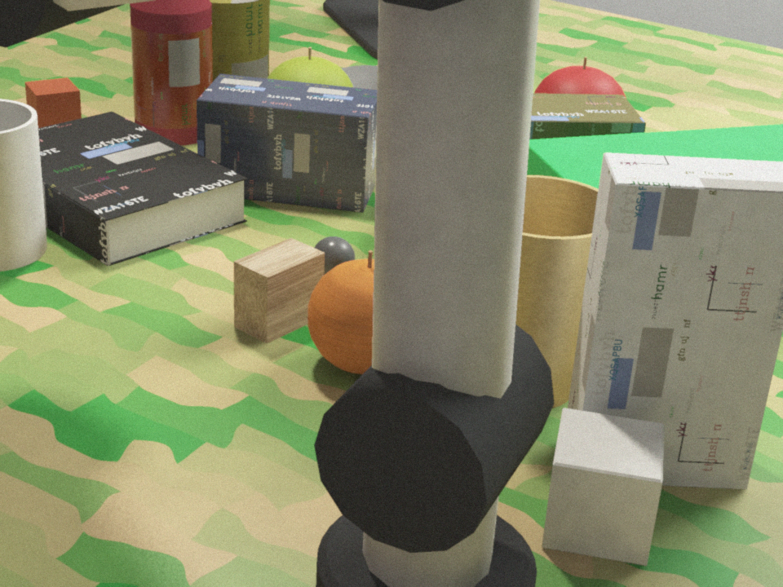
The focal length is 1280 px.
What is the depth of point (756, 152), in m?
0.904
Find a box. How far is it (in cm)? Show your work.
Position in the image: (292, 139)
Edge pixels: (279, 202), (292, 81)
Size in the image = sqrt((292 - 279)^2 + (202 - 81)^2) = 122 px
Physical size: about 9.4 cm
Distance from the camera = focal length * physical size / size in the image = 1280 * 9.4 / 122 = 98.6 cm
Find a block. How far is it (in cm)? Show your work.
Position in the image: (276, 289)
Edge pixels: (279, 243), (279, 337)
Size in the image = 337 - 243 = 94 px
Physical size: about 5.9 cm
Distance from the camera = focal length * physical size / size in the image = 1280 * 5.9 / 94 = 80.3 cm
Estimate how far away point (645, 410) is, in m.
0.648
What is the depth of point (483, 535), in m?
0.529
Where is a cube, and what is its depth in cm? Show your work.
Position in the image: (604, 487)
Edge pixels: (593, 556), (617, 417)
Size in the image = sqrt((617 - 593)^2 + (556 - 417)^2) = 141 px
Physical size: about 6.9 cm
Distance from the camera = focal length * physical size / size in the image = 1280 * 6.9 / 141 = 62.6 cm
